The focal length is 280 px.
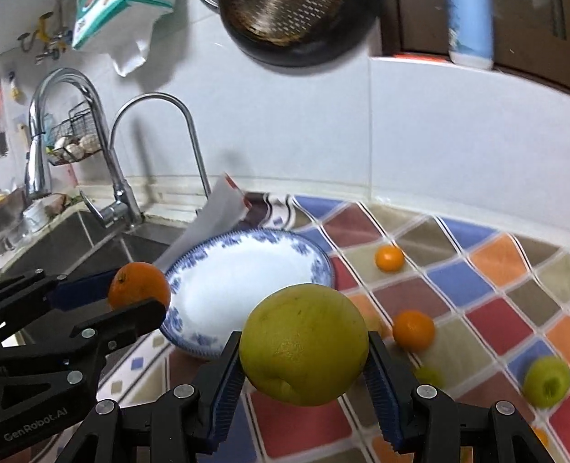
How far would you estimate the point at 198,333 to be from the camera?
26.9 centimetres

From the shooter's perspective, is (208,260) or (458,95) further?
(208,260)

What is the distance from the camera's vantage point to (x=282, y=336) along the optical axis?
0.292ft

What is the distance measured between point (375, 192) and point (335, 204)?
0.201ft

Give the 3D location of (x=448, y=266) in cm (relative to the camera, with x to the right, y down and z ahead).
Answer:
(20.8, 4.0, 31.4)

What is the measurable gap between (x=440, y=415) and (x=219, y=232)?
405 millimetres

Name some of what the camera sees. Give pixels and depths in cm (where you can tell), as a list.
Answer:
- plate (255, 244): 39.4 cm
- pomelo (304, 349): 8.5 cm
- green fruit (547, 380)
- counter (528, 276): 26.8 cm

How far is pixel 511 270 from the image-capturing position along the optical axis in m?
0.282

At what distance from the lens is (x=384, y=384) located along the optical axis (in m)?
0.074

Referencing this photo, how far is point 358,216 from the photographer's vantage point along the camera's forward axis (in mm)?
385

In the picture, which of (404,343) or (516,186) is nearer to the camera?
(404,343)

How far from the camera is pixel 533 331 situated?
202 millimetres

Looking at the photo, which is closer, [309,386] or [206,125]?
[309,386]

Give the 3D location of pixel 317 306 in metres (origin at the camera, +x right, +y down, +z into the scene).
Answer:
(0.011, 0.026, 0.096)

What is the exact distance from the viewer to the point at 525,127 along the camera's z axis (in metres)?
0.232

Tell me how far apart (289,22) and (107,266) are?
505 mm

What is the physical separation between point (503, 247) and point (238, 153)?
1.420 feet

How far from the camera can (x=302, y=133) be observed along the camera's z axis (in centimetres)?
39.5
